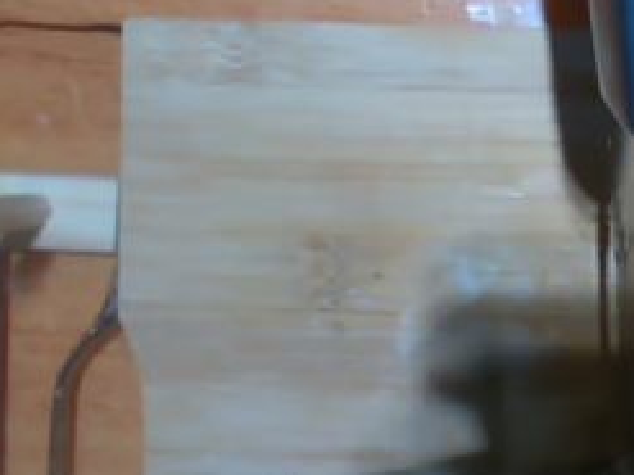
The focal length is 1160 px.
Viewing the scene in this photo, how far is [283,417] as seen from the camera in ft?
0.99

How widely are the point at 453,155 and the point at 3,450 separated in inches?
5.88

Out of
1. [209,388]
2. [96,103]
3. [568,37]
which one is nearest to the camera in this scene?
[568,37]

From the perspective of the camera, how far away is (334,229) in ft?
0.97

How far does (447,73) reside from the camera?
0.29 meters

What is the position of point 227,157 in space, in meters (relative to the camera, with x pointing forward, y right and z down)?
(0.301, -0.023, -0.020)

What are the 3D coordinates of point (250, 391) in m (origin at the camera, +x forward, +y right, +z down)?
(0.303, -0.017, 0.039)

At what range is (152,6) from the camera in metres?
0.32

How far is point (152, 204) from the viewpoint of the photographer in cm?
30.5

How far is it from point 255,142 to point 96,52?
0.186 feet

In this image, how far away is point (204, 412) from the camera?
0.30 m

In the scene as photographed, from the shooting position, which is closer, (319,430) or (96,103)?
(319,430)

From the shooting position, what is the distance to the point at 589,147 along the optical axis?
0.933 ft

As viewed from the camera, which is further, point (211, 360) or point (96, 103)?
point (96, 103)

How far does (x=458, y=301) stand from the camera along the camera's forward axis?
11.49 inches

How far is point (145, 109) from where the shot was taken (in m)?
0.30

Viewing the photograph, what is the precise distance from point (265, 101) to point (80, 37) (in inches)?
2.38

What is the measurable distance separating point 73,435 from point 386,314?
0.10m

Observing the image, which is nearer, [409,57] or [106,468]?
[409,57]

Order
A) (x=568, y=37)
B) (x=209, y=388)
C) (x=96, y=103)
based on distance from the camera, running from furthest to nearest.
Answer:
(x=96, y=103), (x=209, y=388), (x=568, y=37)

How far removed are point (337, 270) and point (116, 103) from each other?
79 mm

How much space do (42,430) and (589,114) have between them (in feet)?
0.56

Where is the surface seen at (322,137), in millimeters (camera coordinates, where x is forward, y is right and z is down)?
(296, 1, -25)
